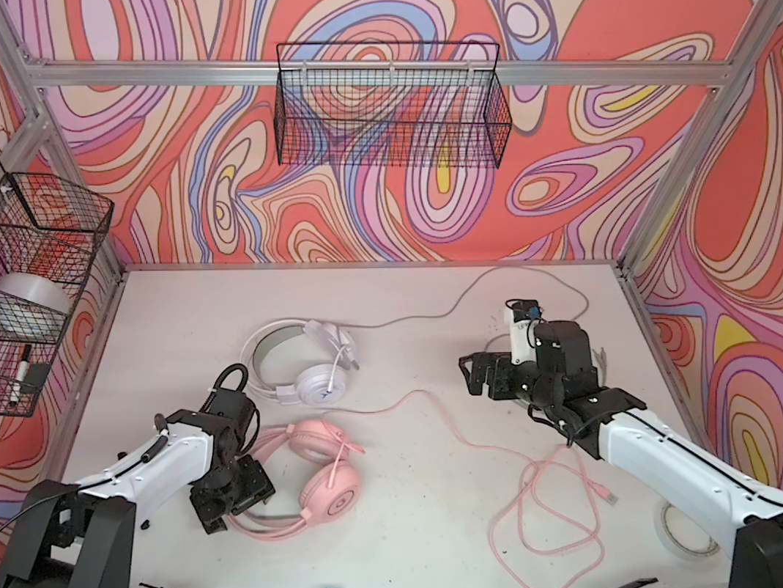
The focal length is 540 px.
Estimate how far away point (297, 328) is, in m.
1.08
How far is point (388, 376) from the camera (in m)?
1.05
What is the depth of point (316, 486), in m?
0.81
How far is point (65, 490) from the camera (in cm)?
46.0
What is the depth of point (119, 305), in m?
1.17
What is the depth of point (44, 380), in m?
0.73
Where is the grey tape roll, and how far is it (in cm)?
(39, 308), 71.5 cm
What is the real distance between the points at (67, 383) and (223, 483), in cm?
51.9
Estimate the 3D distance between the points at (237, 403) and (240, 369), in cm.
8.8
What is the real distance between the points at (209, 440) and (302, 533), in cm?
30.0
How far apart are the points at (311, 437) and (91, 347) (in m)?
0.58
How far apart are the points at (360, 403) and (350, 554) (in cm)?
26.7
